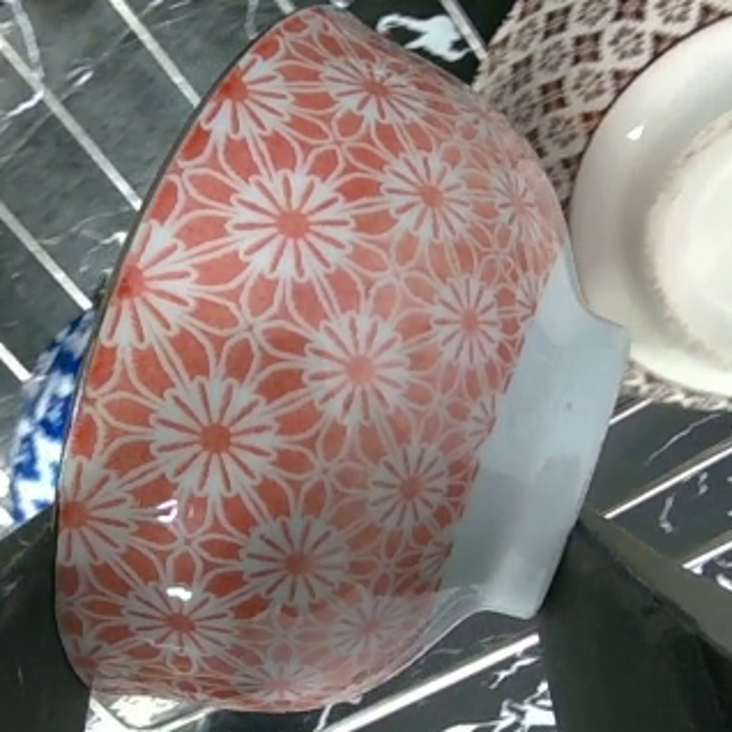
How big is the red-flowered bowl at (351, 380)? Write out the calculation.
True size ≈ 9.0 cm
Opposite edges: (242, 707), (451, 80)
Apparent size = √((451 - 242)² + (707 - 80)²) = 661 px
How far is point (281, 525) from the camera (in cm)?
10.3
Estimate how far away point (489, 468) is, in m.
0.112
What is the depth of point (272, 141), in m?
0.105
